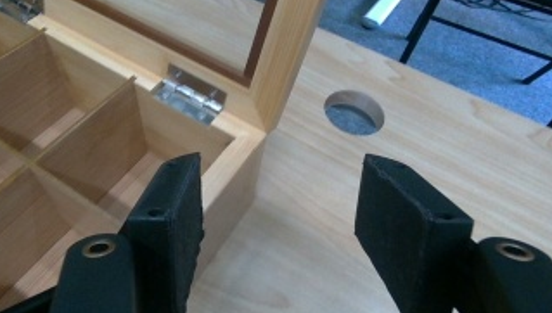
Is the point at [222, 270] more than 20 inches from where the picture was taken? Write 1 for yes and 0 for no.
0
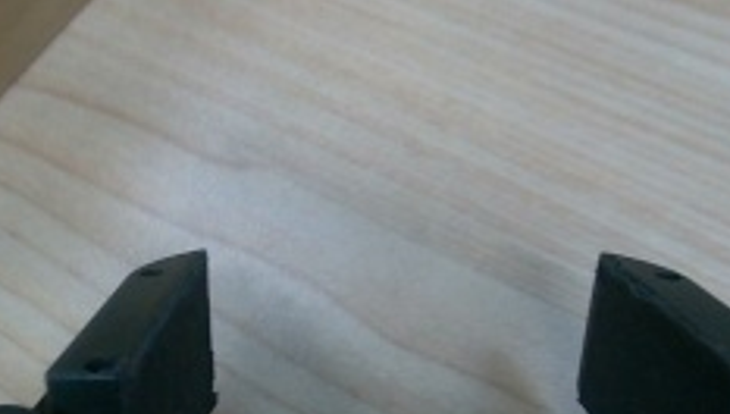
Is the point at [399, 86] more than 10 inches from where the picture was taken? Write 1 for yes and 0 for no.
0
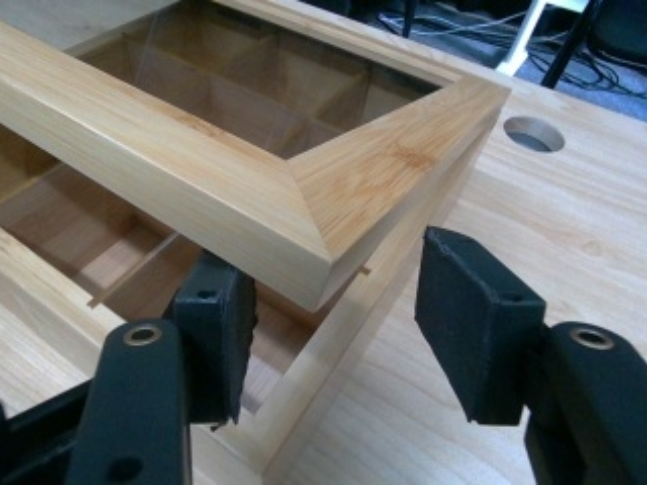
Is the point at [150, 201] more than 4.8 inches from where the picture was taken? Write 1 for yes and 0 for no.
0
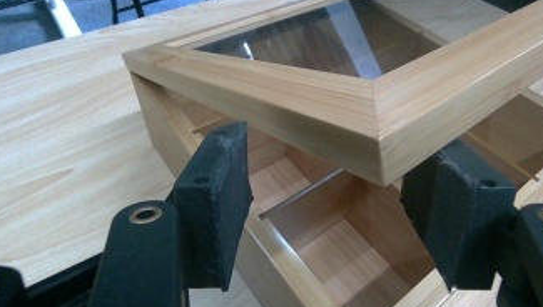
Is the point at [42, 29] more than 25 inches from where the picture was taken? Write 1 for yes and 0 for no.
1
